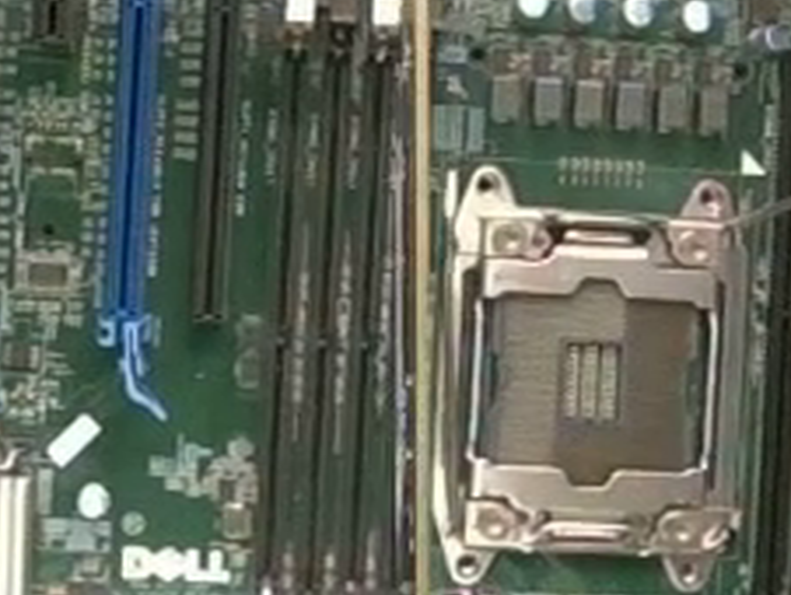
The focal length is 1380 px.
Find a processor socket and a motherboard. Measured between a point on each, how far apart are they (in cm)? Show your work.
Processor socket: pixel (593, 369), depth ≈ 34.3 cm
Motherboard: pixel (376, 194), depth ≈ 34.0 cm
Offset across the image ≈ 6.9 cm
Depth offset = 34.3 - 34.0 = 0.3 cm
Distance = √(offset across the image² + depth offset²) = √(6.9² + 0.3²) = 6.9 cm
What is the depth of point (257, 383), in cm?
34.1
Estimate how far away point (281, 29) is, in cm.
34.2
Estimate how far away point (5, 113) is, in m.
0.338
